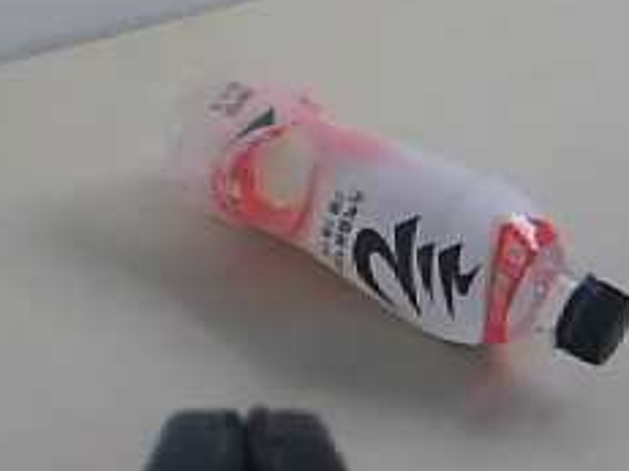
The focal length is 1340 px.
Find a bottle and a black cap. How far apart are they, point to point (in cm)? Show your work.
Bottle: pixel (431, 238), depth ≈ 50.6 cm
Black cap: pixel (594, 314), depth ≈ 49.9 cm
Offset across the image ≈ 6.6 cm
Depth offset = 50.6 − 49.9 = 0.7 cm
Total distance = √(offset across the image² + depth offset²) = √(6.6² + 0.7²) = 6.6 cm
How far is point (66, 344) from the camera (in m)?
0.530
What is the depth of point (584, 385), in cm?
52.1
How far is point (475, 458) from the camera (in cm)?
48.8
